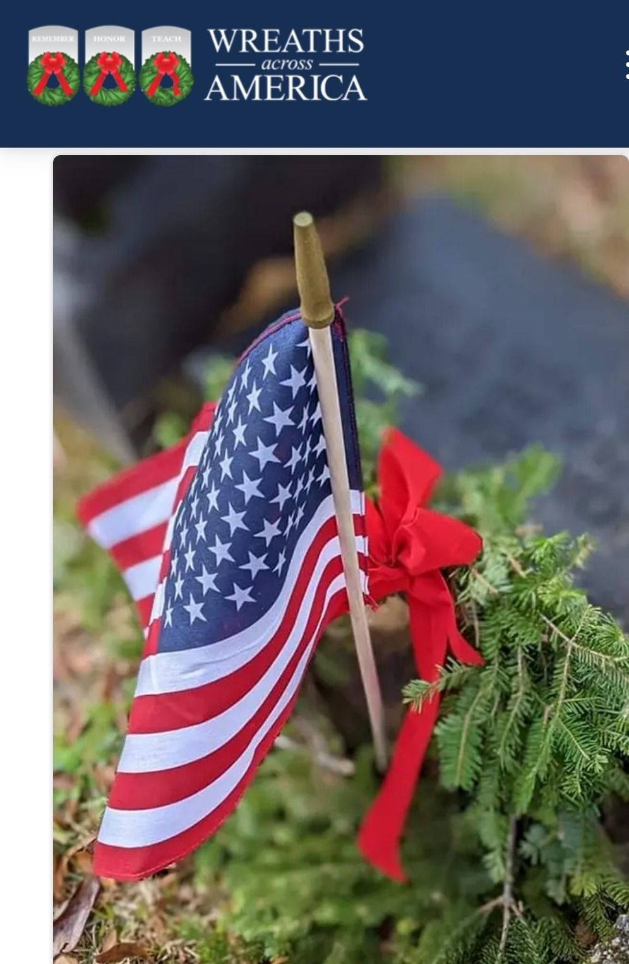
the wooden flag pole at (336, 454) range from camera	69.2 centimetres
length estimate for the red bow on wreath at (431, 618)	22.2 centimetres
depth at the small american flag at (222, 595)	69.2 centimetres
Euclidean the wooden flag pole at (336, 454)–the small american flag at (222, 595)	8.3 centimetres
